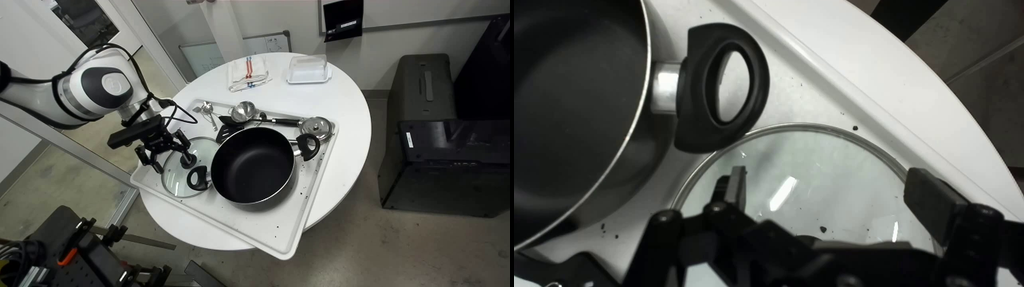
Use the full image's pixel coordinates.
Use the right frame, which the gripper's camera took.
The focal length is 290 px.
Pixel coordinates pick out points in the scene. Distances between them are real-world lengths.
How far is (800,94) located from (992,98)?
3.606 ft

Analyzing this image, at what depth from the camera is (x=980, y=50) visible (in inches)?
43.41

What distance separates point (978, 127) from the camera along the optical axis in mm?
276

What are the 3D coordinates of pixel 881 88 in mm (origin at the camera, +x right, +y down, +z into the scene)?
(108, -53, 281)

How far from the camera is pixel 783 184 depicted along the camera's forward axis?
0.27 metres

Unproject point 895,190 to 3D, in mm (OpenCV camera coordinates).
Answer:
(116, 43, 268)

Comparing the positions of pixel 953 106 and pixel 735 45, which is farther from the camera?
pixel 953 106

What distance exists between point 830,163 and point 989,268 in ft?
0.64

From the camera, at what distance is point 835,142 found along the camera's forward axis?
276 millimetres

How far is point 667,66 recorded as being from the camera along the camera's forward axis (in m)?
0.19

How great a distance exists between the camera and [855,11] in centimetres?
29.1

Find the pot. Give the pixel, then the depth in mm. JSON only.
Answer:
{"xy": [578, 99], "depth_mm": 294}

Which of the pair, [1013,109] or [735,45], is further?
[1013,109]

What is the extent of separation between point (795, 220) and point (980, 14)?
129.4 centimetres

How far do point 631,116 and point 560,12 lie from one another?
0.12 meters

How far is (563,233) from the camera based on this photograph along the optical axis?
18.9 cm

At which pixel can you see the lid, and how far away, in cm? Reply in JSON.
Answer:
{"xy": [816, 159], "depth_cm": 27.5}

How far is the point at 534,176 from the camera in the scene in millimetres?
283
